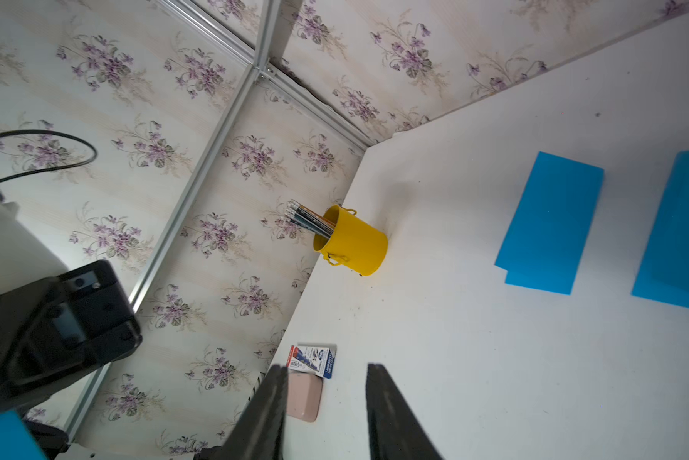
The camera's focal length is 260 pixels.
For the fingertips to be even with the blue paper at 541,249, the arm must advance 6 inches.
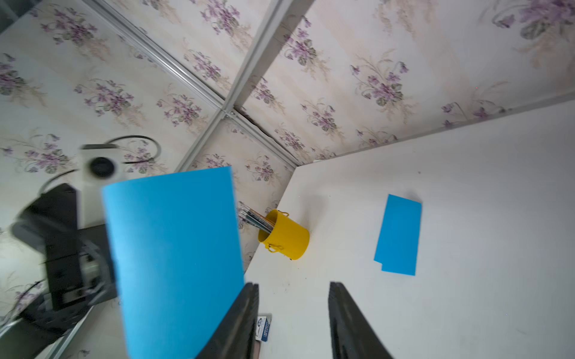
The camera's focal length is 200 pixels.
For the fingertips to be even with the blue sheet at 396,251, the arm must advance 7 inches.
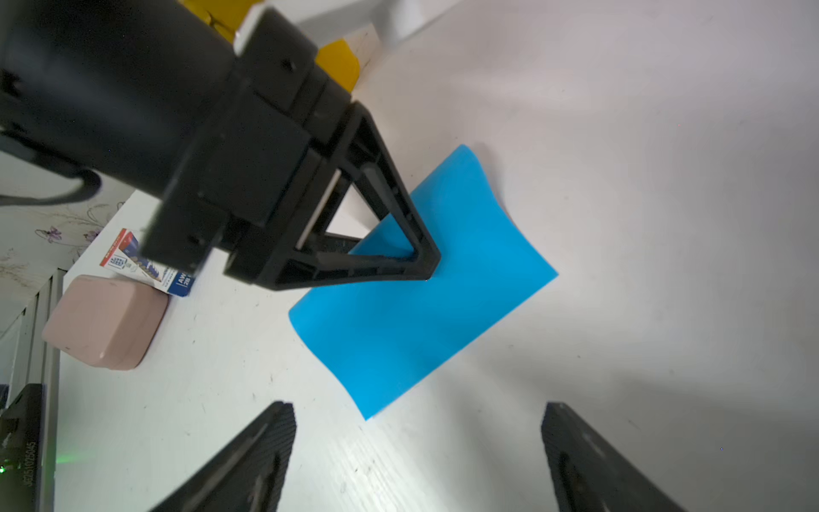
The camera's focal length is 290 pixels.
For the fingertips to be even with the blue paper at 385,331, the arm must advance 2 inches.
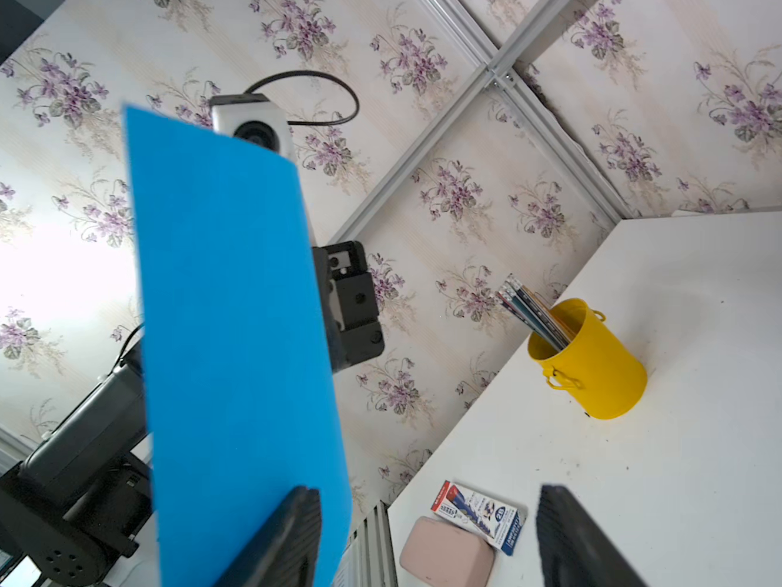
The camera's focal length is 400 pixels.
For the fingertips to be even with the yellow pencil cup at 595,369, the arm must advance 12 inches.
